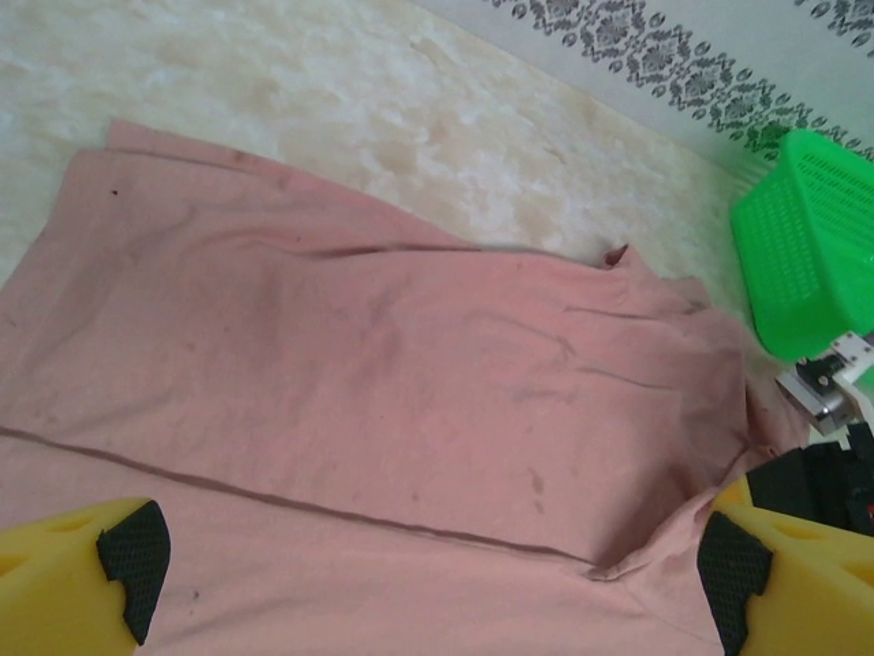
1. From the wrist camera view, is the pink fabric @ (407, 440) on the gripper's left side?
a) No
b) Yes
b
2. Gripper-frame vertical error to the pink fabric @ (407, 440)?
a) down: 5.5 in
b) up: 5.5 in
a
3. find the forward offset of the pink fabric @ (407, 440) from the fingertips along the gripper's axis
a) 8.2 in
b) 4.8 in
a
